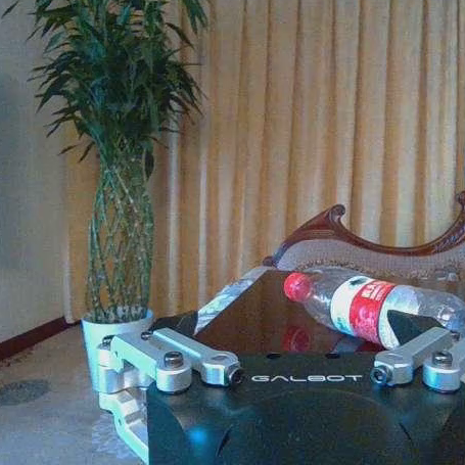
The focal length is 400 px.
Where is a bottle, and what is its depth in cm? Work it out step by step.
Location: (345, 300)
Endpoints: (370, 341), (385, 281)
Apparent span = sqrt((385 - 370)^2 + (341 - 281)^2) = 62 px
Physical span ≈ 5.8 cm
Depth = focal length * physical span / apparent span = 400 * 5.8 / 62 = 37.4 cm
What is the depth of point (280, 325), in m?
0.438
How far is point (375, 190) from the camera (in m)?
2.328
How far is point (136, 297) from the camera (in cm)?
202.5
